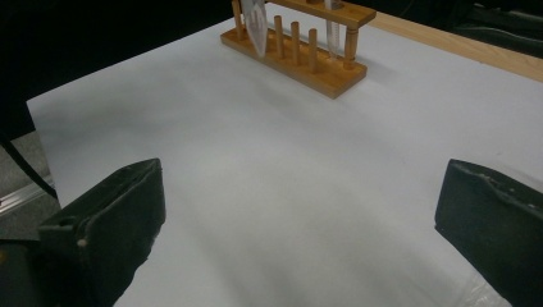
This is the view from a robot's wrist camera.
**Let me know the depth of point column 252, row 291.**
20.3 cm

**Find the distance between point column 283, row 189 and the camera.**
26.2 cm

**Between point column 328, row 106 and point column 252, row 291, what's the distance?**
22.2 cm

**Along the viewing direction, how far away is point column 319, row 142?**
29.8 cm

**From point column 16, row 228, how far is point column 413, row 191?**
134.5 cm

**Would you say point column 509, row 35 sits under 80 cm away from the camera?**
No

**How far does the camera sit from point column 328, row 106?**
33.6 cm

